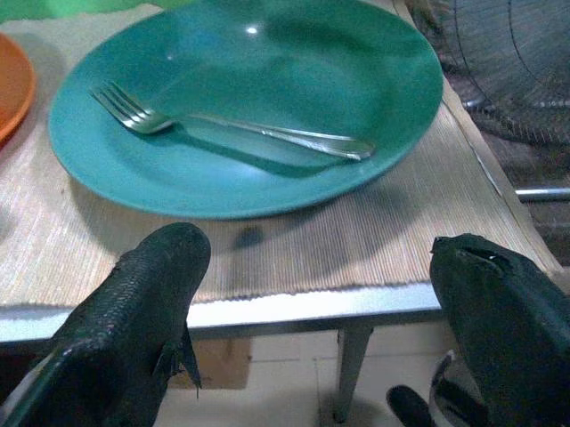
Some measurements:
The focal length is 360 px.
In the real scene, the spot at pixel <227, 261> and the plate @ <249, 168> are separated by six centimetres, point to point.
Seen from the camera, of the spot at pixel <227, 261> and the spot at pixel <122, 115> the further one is the spot at pixel <122, 115>.
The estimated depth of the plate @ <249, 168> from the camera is twenty centimetres.
